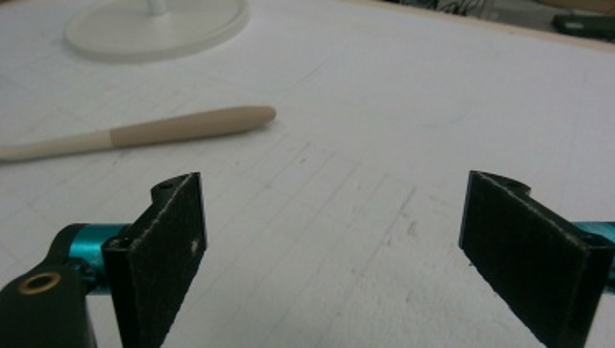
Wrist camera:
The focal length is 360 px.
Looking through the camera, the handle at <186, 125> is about 0.250 meters away.
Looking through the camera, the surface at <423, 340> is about 0.155 meters away.
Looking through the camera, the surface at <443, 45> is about 0.358 meters away.
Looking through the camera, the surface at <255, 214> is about 0.207 meters away.
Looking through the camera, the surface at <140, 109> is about 0.289 meters away.
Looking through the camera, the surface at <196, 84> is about 0.316 meters away.
